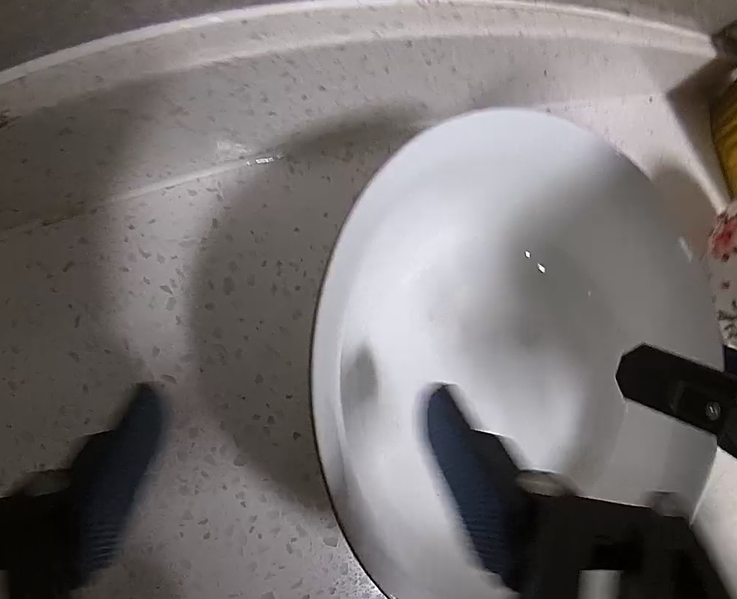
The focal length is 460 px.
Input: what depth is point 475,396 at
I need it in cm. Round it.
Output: 19 cm
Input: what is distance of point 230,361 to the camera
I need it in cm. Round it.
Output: 17 cm
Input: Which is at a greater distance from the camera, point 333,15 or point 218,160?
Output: point 218,160
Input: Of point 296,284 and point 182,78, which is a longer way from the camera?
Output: point 296,284
